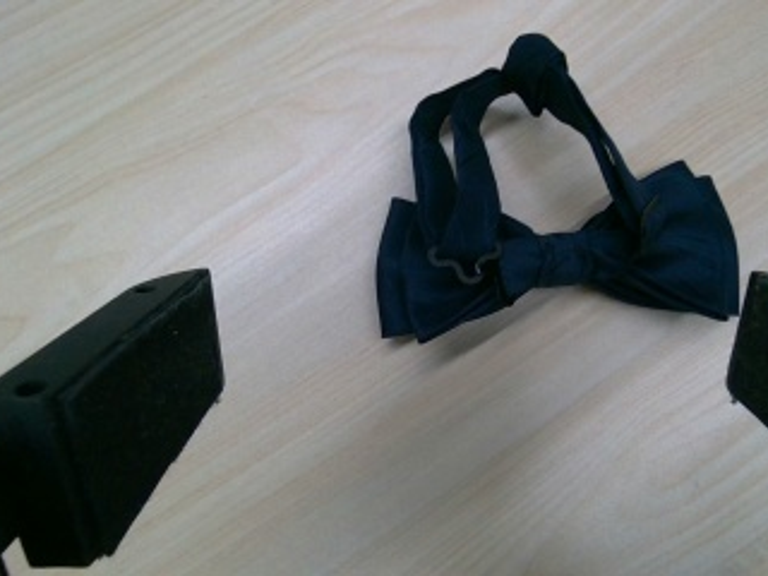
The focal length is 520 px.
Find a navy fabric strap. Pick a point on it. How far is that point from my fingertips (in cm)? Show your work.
Where the fingertips would meet: pixel (485, 297), depth ≈ 11.2 cm
Navy fabric strap: pixel (466, 258), depth ≈ 15.4 cm
Forward = object depth - fingertip depth = 15.4 - 11.2 = 4.2 cm
Right of the fingertips ≈ -0.2 cm
Down from the fingertips ≈ -1.1 cm
Distance = sqrt(forward^2 + right^2 + down^2) = sqrt(4.2^2 + (-0.2)^2 + (-1.1)^2) = 4.3 cm
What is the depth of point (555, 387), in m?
0.171
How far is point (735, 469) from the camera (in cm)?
16.3
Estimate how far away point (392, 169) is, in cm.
18.9
